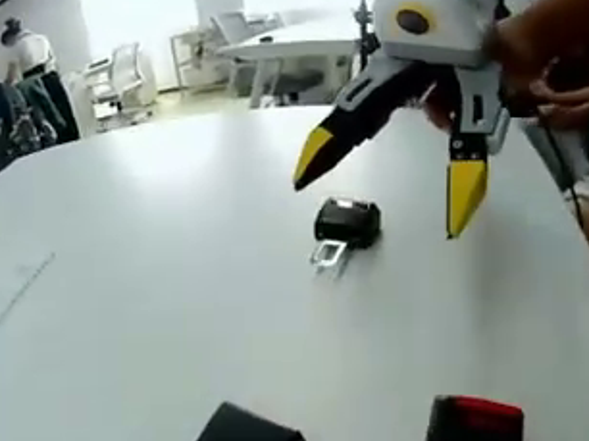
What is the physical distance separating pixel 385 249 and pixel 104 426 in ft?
0.847

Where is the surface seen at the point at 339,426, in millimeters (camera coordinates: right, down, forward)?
(25, 114, 205)

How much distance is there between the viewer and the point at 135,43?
3.837 metres

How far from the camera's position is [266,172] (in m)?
0.497

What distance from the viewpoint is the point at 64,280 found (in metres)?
0.373

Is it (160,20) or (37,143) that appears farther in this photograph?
(160,20)

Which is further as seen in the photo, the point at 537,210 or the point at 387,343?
the point at 537,210

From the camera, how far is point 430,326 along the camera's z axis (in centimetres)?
26.1

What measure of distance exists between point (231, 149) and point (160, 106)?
3883mm

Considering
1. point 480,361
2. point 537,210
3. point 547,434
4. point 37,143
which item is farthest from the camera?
point 37,143

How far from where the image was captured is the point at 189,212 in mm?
438

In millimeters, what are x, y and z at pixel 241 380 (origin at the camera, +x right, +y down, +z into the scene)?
(-35, 100, 242)

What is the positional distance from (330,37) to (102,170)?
1.558m

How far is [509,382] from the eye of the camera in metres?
0.213

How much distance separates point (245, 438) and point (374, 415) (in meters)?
0.078

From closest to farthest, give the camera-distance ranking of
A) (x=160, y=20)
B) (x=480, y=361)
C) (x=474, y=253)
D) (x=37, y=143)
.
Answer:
(x=480, y=361)
(x=474, y=253)
(x=37, y=143)
(x=160, y=20)

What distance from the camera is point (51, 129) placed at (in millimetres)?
2318

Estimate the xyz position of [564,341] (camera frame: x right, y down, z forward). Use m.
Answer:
(0.190, 0.074, 0.232)

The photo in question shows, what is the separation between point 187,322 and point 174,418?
0.275ft

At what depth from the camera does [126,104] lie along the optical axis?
152.28 inches

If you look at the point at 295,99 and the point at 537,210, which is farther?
the point at 295,99

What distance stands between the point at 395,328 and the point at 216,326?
0.422 feet

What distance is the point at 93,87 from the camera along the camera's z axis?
3726mm
